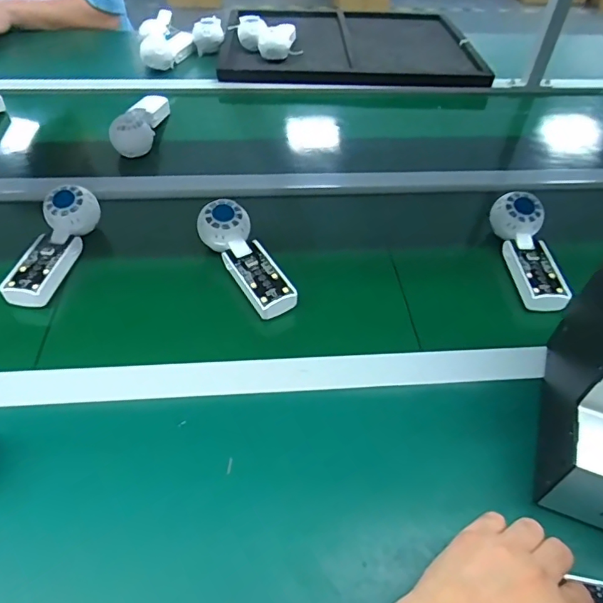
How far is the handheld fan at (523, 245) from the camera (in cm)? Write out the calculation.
Edges: (509, 191), (549, 312)
True size ~ 15.7 cm
Size in the image = sqrt((549 - 509)**2 + (312 - 191)**2) = 127 px
Focal length ~ 490 px
Distance from the camera = focal length * true size / size in the image = 490 * 15.7 / 127 = 60.6 cm
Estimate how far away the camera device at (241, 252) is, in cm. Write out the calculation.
Edges: (206, 204), (287, 312)
True size ~ 15.8 cm
Size in the image = sqrt((287 - 206)**2 + (312 - 204)**2) = 135 px
Distance from the camera = focal length * true size / size in the image = 490 * 15.8 / 135 = 57.3 cm
